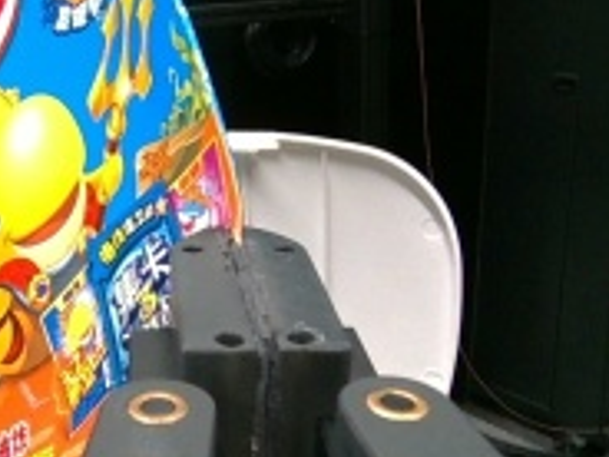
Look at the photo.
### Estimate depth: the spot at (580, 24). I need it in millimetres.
1547 mm

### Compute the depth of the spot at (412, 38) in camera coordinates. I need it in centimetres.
159.2 cm

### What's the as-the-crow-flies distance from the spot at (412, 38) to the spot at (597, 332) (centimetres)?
76.3 cm

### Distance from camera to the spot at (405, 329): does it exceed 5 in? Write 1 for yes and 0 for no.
1

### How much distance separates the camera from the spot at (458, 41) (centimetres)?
164.0 cm

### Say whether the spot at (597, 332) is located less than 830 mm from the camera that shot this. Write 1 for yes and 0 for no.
0

